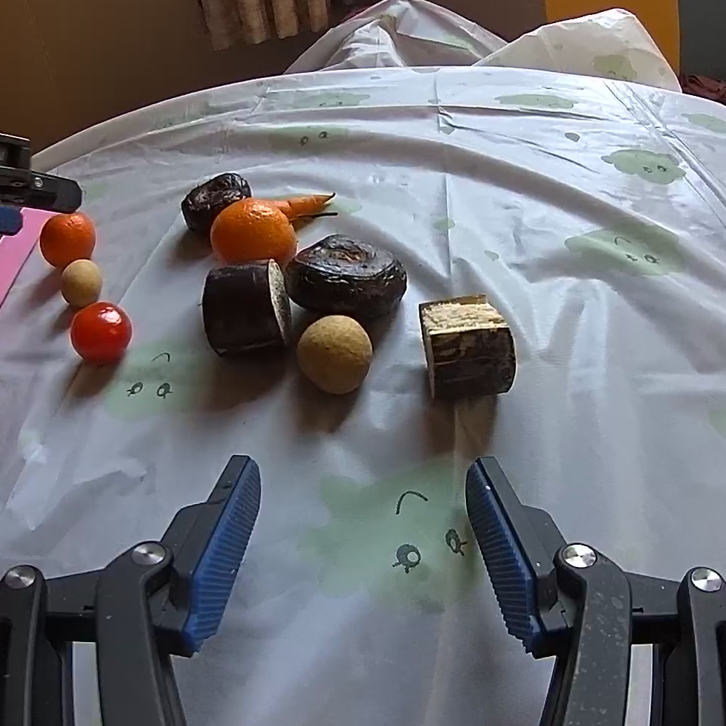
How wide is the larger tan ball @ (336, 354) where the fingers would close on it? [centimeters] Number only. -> 2.6
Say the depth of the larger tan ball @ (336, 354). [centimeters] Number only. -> 15.2
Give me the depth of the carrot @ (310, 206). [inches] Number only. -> 9.5
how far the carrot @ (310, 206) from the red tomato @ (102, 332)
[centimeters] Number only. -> 12.8
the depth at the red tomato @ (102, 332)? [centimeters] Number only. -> 17.8
